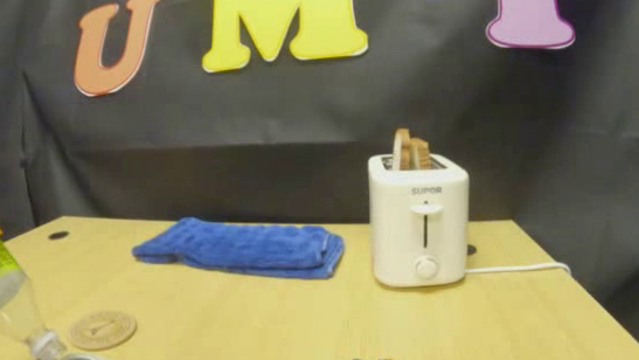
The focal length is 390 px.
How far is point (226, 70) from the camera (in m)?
0.687
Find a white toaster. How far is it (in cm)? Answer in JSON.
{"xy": [419, 198], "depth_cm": 45.1}
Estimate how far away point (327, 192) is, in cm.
72.7
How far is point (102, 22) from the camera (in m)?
0.720
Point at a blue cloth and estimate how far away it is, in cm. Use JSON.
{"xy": [237, 248], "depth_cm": 61.1}
